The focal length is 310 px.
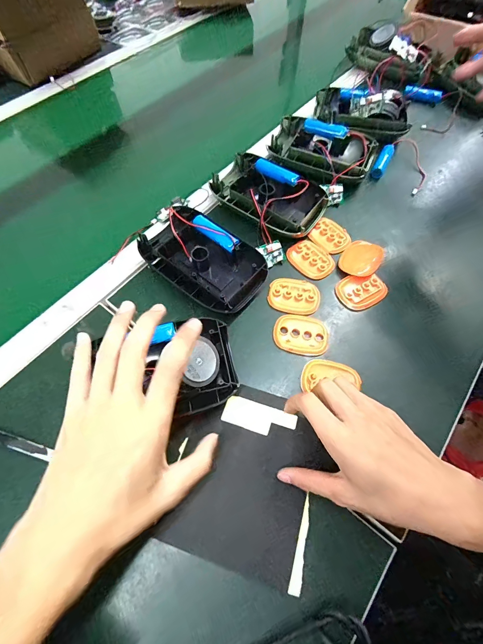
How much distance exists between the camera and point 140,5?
2.566 ft

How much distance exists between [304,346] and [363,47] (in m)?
0.665

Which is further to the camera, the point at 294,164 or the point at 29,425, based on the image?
the point at 294,164

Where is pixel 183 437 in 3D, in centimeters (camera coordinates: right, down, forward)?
(-5.8, 11.5, 30.5)

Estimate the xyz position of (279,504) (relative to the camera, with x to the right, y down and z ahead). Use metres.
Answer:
(0.035, 0.168, 0.281)

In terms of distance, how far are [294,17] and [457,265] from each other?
1.074 meters

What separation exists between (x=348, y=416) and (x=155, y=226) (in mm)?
351

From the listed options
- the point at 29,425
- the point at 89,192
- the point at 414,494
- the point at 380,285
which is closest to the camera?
the point at 414,494

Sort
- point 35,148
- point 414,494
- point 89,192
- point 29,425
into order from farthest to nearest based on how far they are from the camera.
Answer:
point 89,192 → point 35,148 → point 29,425 → point 414,494

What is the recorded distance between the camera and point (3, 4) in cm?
51.9

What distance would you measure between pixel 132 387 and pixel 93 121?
0.849 m

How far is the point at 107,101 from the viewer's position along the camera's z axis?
763 millimetres

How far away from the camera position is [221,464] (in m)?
0.296

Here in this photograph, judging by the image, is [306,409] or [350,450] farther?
[306,409]

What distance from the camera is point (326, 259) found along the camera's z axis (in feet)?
1.334

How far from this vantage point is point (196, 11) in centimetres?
77.2

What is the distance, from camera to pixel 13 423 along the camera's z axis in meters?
0.330

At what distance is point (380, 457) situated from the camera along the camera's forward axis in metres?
0.234

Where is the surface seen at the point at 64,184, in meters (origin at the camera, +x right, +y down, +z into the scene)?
(-0.462, -0.360, 0.800)

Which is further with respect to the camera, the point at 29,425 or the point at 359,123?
the point at 359,123

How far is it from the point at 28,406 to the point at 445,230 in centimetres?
69.6

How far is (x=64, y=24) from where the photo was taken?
0.597m

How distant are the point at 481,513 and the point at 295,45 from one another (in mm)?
1474
